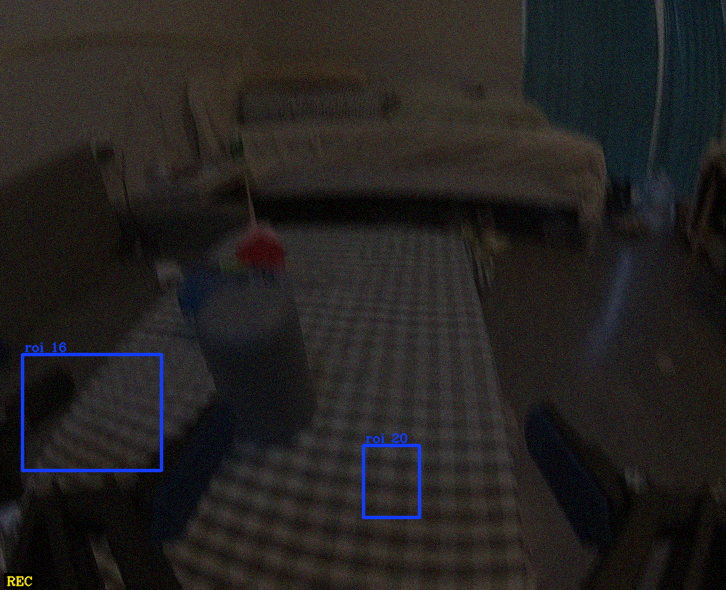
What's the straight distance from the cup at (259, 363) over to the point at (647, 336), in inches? 56.3 in
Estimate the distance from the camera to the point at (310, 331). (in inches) 13.6 in
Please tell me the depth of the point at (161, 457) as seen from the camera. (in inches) 2.7 in
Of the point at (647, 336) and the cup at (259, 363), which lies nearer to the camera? the cup at (259, 363)
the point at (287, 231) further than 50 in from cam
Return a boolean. false
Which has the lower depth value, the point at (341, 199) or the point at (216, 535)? the point at (216, 535)
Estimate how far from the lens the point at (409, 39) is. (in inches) 96.0 in
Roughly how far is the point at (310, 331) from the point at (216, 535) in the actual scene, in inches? 8.5 in
